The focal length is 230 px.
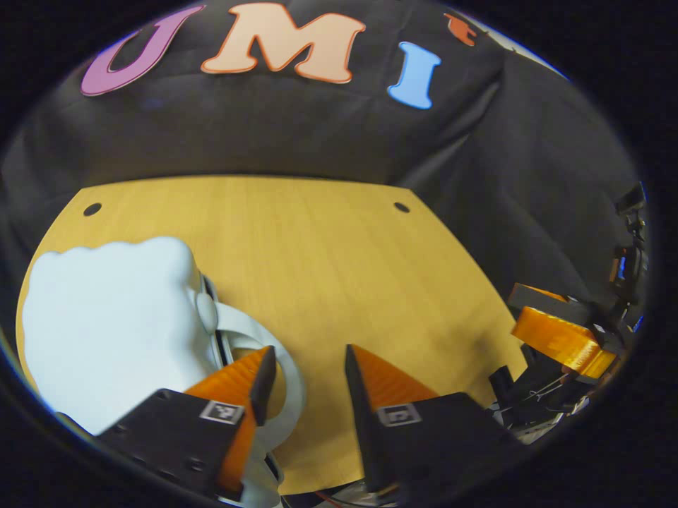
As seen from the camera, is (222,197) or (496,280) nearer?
(222,197)

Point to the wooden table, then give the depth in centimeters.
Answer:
(301, 240), 42.7 centimeters

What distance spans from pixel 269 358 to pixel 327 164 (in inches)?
23.37

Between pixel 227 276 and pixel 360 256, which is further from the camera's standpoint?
pixel 360 256

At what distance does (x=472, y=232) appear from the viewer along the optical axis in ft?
2.540

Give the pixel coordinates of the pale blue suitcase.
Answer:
(104, 324)

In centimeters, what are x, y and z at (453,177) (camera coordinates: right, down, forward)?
(47.2, -34.9, 78.4)

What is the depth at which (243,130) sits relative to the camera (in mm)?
417

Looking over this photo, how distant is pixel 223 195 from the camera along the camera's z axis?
0.451m

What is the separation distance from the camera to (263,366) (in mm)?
105

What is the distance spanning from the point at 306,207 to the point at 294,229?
99 mm

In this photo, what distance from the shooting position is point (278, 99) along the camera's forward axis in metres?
0.380

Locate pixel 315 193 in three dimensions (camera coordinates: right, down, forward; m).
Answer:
(-0.060, -0.180, 0.571)

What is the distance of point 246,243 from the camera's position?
0.374 m

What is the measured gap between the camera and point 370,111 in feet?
1.581

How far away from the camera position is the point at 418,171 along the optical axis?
28.76 inches

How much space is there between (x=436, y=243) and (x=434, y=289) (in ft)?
0.633

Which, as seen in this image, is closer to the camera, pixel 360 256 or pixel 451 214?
pixel 360 256

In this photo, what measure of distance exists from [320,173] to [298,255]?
1.124ft
